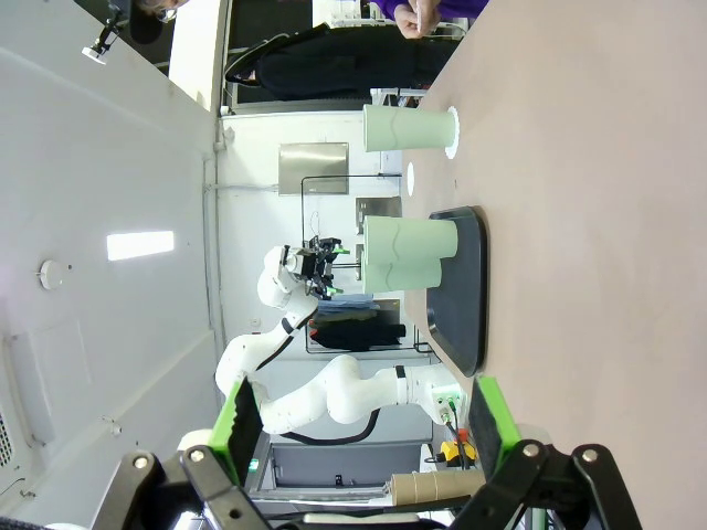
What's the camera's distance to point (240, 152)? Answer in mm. 4237 millimeters.
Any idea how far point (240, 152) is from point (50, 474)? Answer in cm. 369.8 centimeters.
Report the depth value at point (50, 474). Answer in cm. 145.8 centimeters.
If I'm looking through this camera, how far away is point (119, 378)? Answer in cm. 236.4 centimeters.
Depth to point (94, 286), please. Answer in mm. 2123 millimeters.
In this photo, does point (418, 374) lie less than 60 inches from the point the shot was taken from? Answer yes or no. Yes.
